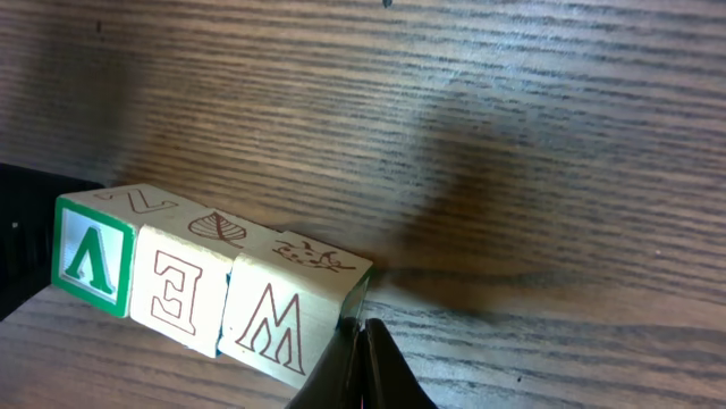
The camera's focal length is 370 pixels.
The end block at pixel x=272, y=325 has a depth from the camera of 93 millimeters.
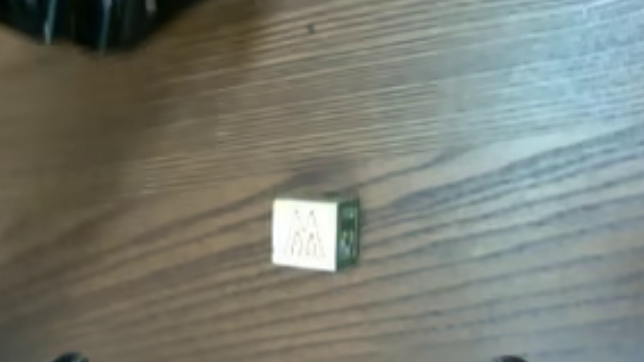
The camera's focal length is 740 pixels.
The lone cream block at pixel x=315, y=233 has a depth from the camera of 326 millimeters.
